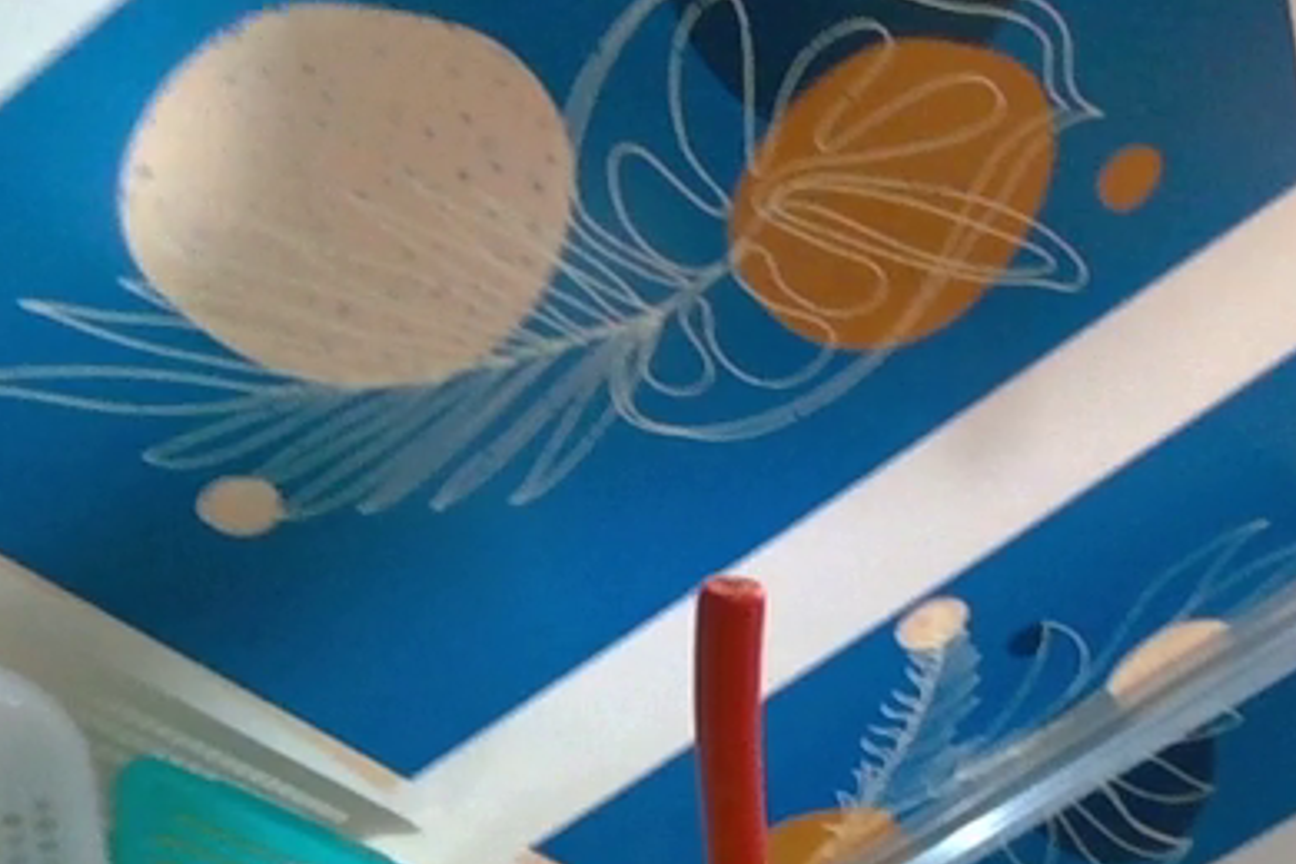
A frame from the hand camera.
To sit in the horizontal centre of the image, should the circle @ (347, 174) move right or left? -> Right
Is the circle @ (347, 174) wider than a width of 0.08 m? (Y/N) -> Y
